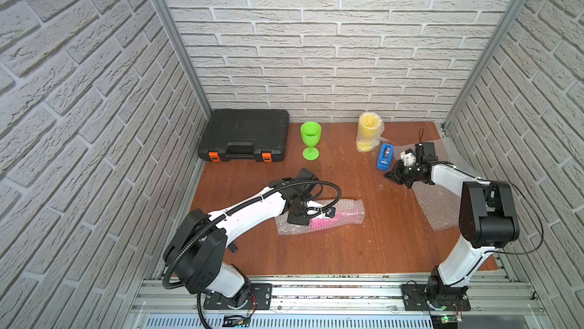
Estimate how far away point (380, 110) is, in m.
1.20
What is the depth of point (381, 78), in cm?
107.3
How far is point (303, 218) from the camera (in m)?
0.76
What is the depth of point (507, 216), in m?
0.50
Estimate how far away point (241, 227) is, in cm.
49.3
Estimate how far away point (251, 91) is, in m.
1.12
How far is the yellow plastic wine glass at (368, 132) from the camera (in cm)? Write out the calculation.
Edge pixels: (367, 151), (370, 113)
True size ~ 17.4 cm
Size in pixels = sqrt((370 - 367)**2 + (151 - 113)**2) = 38 px
Focal length ~ 240 px
Depth = focal length * true size / size in pixels = 240 * 17.4 / 38 = 109.9 cm
